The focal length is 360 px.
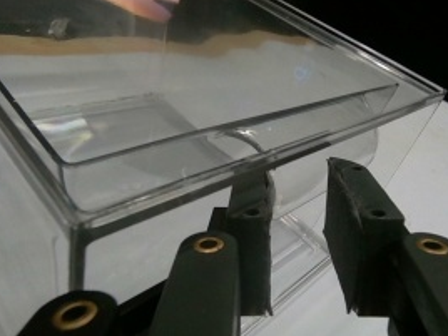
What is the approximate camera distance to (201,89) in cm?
27.3

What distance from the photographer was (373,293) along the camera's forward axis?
74 millimetres

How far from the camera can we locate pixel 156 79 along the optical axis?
31.3 cm

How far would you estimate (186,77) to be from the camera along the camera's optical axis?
28.4 cm

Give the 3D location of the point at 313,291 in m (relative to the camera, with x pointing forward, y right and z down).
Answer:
(0.194, 0.049, 0.068)

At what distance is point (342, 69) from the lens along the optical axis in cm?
17.4

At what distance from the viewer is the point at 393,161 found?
0.530 ft

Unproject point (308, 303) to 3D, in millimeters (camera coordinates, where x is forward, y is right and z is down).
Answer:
(188, 45, 72)

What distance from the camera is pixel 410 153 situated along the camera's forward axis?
13.99 inches

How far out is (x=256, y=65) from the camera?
22.3 cm

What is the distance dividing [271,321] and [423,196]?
198 mm

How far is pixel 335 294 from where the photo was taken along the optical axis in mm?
195

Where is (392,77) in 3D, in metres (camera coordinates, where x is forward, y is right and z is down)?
(0.155, 0.075, -0.040)
